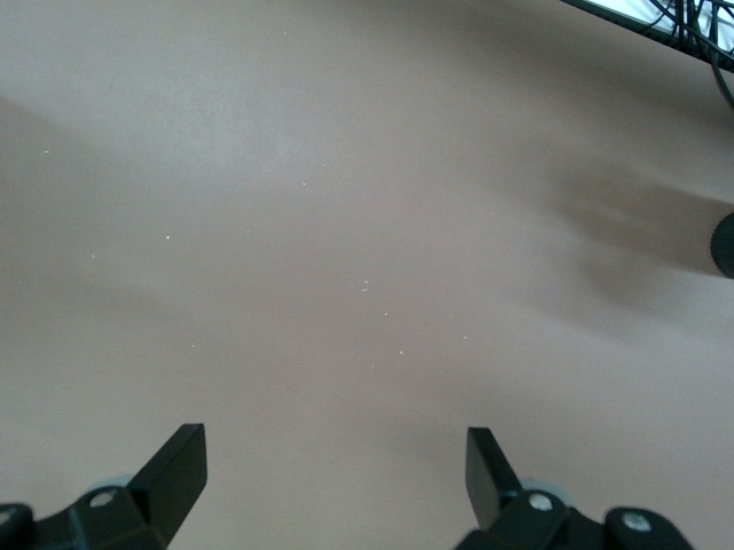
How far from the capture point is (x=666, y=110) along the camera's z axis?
56.2 centimetres

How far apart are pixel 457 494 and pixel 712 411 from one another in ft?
1.202

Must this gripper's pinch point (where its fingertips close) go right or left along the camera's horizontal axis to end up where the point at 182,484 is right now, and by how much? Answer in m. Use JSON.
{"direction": "left", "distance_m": 0.045}

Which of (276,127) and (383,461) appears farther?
(383,461)

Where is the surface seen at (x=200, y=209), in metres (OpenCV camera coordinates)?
(-0.220, -0.088, 0.573)

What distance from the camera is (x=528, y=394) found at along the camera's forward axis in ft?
1.959

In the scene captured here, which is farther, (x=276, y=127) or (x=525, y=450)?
(x=525, y=450)

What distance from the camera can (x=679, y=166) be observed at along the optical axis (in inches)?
22.39

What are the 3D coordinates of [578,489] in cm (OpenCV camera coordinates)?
(28.9, 29.6, 61.0)

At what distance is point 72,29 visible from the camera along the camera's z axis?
1.811 feet

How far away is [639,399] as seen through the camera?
59.8 centimetres

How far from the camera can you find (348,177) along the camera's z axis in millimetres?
570

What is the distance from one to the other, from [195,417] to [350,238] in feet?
1.054

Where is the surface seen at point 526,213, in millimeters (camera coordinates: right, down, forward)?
(204, -82, 575)

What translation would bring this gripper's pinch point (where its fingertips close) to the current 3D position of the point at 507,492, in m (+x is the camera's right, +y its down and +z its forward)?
(0.046, -0.005, -0.051)

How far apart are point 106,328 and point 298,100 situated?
0.394m

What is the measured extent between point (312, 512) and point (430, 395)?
0.766 ft

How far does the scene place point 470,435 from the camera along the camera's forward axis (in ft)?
0.466

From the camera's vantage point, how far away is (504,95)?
22.07 inches

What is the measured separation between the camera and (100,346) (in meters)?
0.590

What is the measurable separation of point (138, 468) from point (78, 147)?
43.7cm

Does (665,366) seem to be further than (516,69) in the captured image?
Yes

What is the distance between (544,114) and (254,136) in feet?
1.218

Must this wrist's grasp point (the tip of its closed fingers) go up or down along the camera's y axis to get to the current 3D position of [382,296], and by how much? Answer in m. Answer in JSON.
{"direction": "up", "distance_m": 0.034}

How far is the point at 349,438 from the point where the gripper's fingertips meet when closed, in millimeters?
467
